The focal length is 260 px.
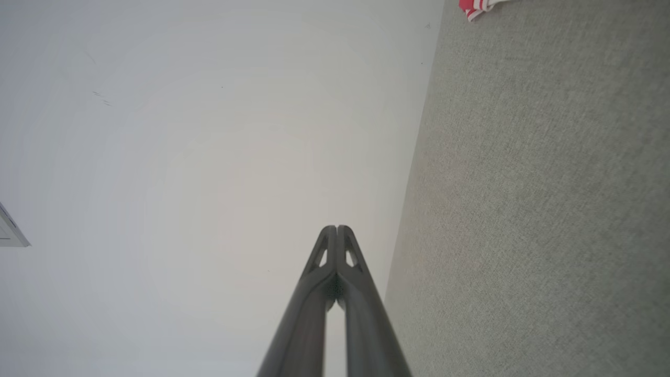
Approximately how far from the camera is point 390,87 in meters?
0.559

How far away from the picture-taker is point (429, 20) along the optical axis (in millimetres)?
502

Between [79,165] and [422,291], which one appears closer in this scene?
[422,291]

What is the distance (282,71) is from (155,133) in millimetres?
301

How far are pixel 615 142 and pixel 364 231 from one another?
24.99 inches

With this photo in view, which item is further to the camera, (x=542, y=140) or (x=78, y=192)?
(x=78, y=192)

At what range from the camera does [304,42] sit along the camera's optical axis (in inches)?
20.15

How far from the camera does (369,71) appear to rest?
0.542 m

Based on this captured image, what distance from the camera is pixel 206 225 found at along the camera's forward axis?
0.678 meters

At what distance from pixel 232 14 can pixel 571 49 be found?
1.830 ft

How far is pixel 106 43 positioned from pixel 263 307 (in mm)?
738

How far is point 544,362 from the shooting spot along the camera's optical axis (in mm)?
142

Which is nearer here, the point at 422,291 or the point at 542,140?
the point at 542,140

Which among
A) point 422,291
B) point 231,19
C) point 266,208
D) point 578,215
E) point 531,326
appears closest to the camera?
point 578,215

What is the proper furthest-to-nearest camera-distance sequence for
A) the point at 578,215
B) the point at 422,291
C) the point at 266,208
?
the point at 266,208
the point at 422,291
the point at 578,215

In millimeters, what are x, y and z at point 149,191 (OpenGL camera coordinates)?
(-427, 38, -586)

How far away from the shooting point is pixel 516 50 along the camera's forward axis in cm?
16.2

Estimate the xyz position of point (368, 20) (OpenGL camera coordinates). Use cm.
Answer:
(6.6, 36.6, -49.9)

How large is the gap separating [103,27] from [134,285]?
59.3cm

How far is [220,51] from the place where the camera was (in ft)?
1.670

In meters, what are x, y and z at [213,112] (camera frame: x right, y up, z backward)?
(-0.265, 0.208, -0.561)

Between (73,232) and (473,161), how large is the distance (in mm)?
829

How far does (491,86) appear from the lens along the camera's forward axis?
185 mm
